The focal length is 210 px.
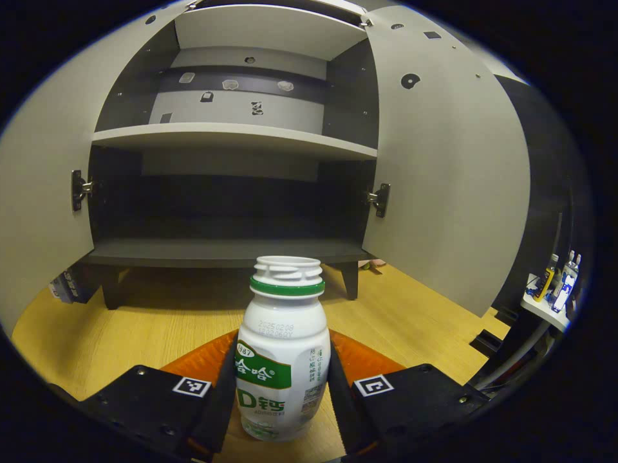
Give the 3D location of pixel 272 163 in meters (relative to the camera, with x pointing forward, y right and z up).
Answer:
(0.476, -0.086, 0.193)

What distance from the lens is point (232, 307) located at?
297 millimetres

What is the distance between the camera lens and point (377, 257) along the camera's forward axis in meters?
0.34

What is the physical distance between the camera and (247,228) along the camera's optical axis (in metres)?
0.40

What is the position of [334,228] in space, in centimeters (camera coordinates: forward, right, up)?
(45.6, 5.7, 0.7)

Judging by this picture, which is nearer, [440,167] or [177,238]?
[440,167]

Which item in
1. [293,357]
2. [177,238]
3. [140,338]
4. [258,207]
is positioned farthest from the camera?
[258,207]

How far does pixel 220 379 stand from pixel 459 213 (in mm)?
271

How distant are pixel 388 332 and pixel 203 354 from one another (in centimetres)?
31.1

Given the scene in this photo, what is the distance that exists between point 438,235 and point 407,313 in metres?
0.23

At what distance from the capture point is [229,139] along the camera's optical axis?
26.4cm

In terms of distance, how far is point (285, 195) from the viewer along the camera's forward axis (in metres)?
0.52

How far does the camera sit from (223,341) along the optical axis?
108 millimetres

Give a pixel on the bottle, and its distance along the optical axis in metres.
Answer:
[282,361], 0.079 metres

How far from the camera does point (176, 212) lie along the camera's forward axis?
0.43 metres

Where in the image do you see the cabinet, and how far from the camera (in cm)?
(233, 136), 23.4 cm

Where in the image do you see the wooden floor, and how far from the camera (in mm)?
[142,328], 191 mm

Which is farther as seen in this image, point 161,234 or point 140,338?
point 161,234

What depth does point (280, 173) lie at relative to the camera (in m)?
0.50

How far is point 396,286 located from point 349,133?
1.362 feet
